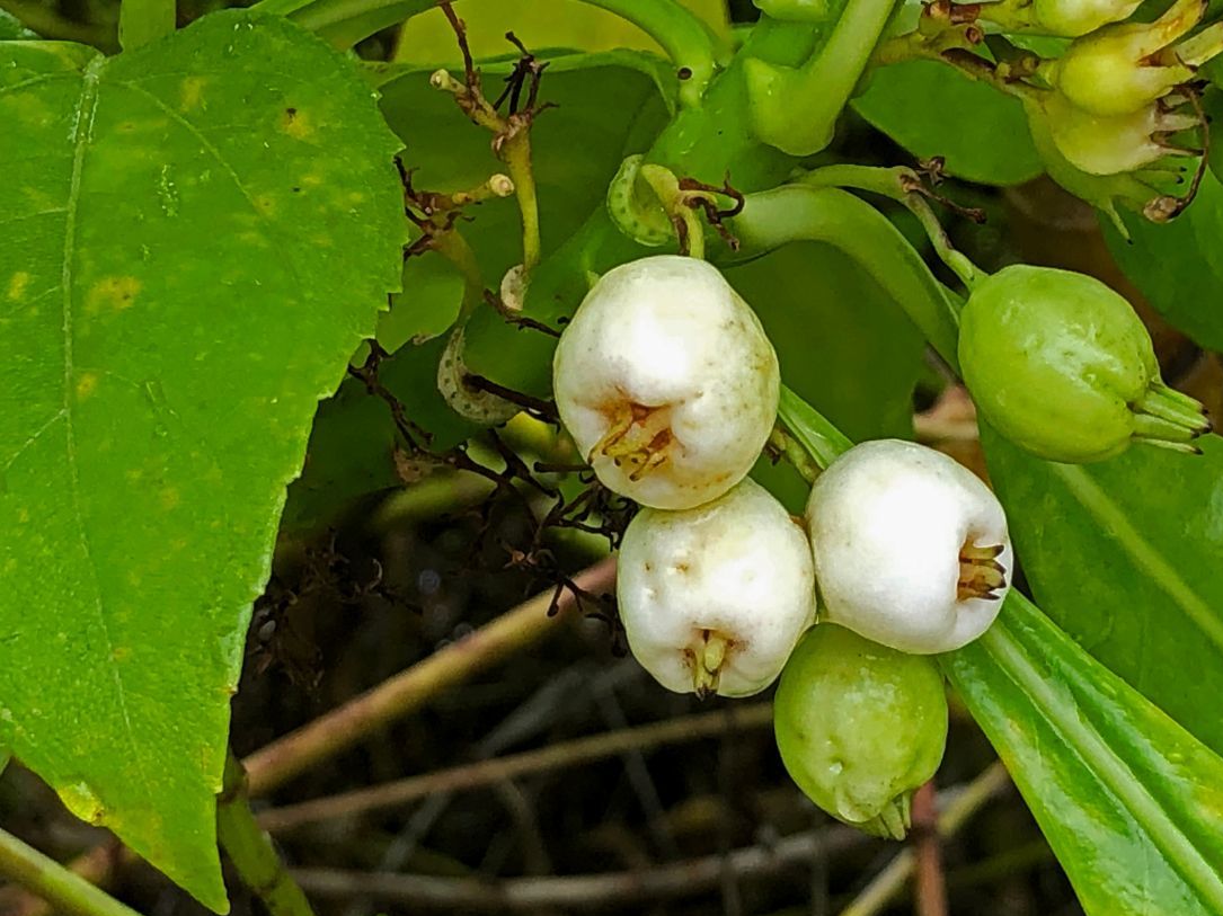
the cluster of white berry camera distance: 0.123 metres.
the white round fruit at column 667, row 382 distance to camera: 0.118 metres.
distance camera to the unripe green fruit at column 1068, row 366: 0.124 metres.
